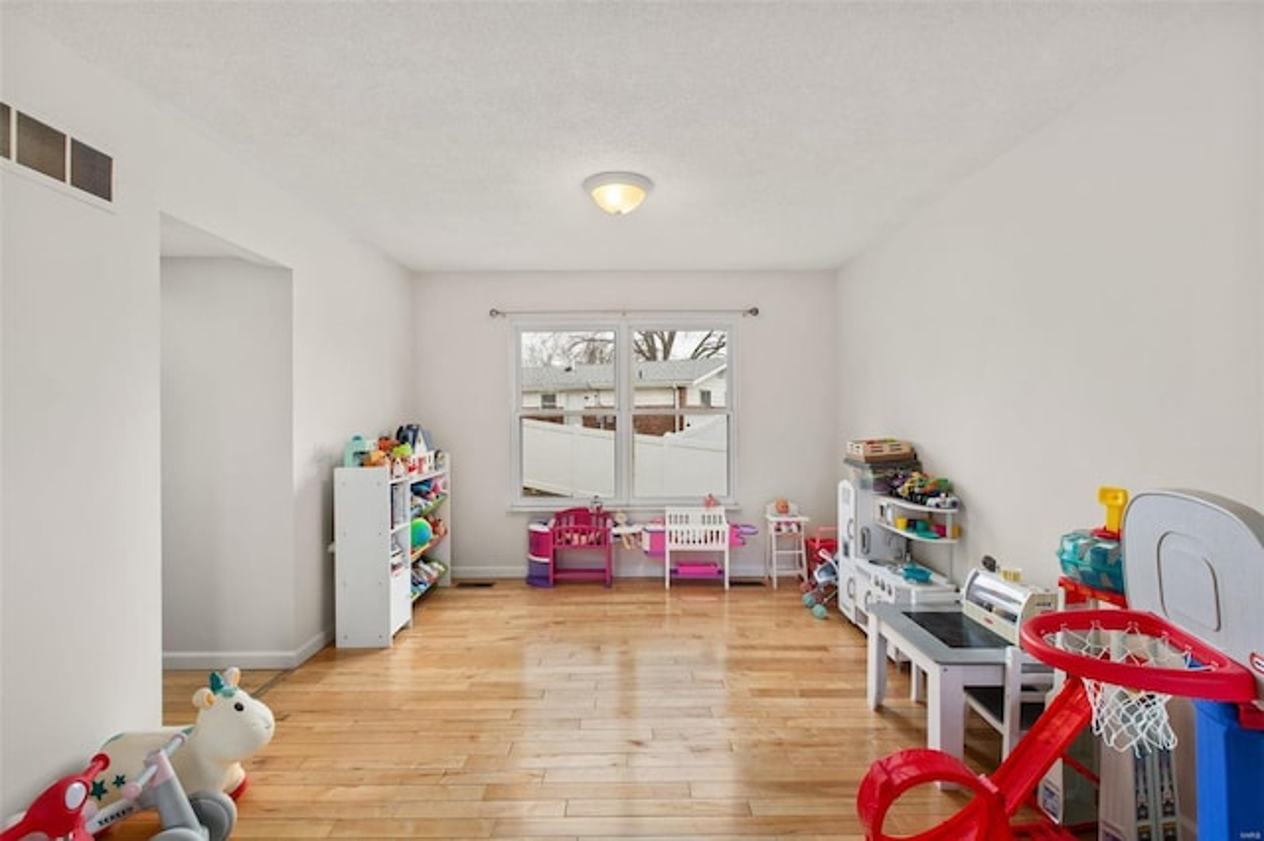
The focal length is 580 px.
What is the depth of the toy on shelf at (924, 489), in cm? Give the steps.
Edge pixels: (891, 483), (959, 500)
True span: about 37.6 cm
Apparent span = sqrt((959 - 891)^2 + (500 - 483)^2) = 70 px
Depth = focal length * true span / apparent span = 580 * 37.6 / 70 = 311.5 cm
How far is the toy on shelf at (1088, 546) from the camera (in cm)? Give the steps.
Edge pixels: (1103, 485), (1098, 591)
True span: about 35.0 cm
Apparent span = sqrt((1103 - 1098)^2 + (591 - 485)^2) = 106 px
Depth = focal length * true span / apparent span = 580 * 35.0 / 106 = 191.5 cm
